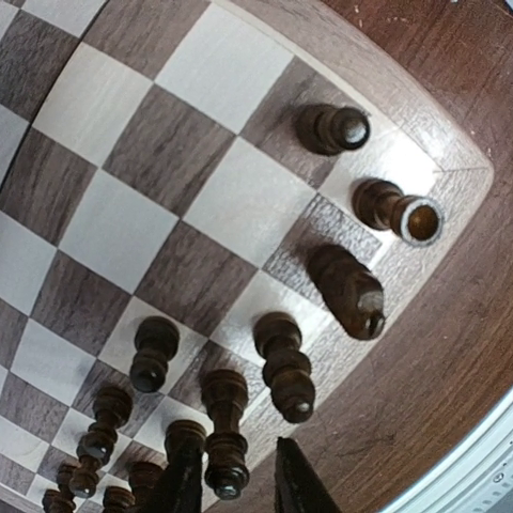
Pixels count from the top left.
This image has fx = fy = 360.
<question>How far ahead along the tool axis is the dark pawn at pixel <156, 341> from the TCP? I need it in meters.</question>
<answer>0.027 m</answer>
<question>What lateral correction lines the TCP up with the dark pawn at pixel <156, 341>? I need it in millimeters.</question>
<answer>26 mm to the left</answer>
